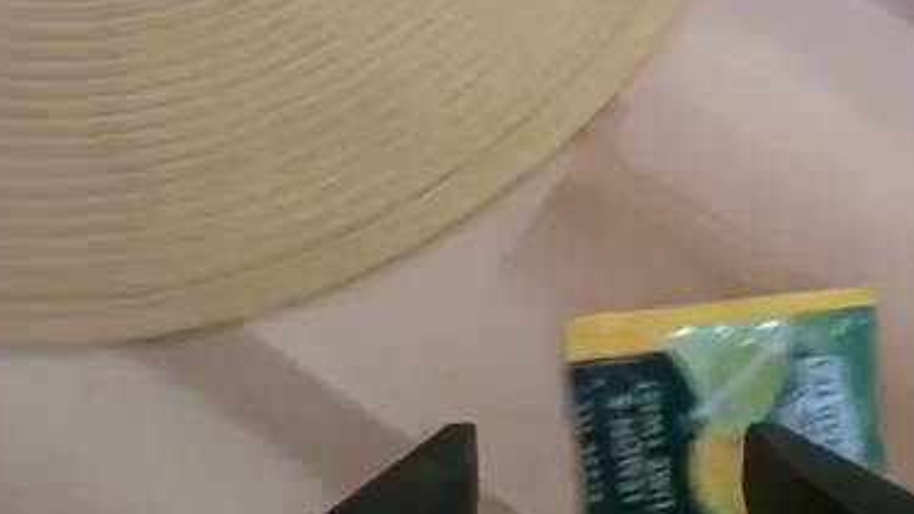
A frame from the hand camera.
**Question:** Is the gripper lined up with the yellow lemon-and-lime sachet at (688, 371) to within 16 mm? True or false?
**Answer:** False

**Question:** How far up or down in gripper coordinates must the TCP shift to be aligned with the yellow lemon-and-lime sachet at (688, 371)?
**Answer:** 20 mm down

